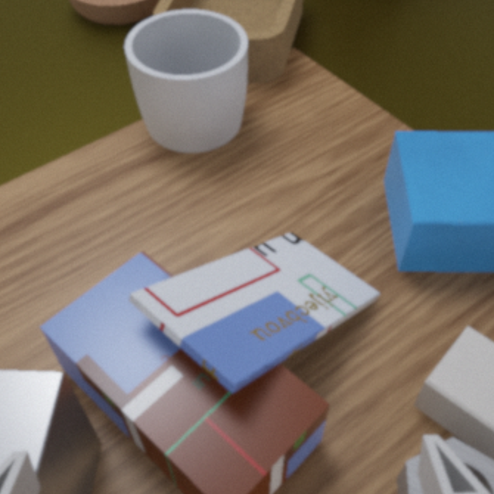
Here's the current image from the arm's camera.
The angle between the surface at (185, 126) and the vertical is 5 degrees.
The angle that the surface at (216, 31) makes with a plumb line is 1 degree.
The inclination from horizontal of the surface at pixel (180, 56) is 86 degrees.
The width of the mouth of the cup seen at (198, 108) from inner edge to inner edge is 5.2 centimetres.
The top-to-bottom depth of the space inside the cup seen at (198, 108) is 4.1 centimetres.
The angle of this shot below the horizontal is 51 degrees.
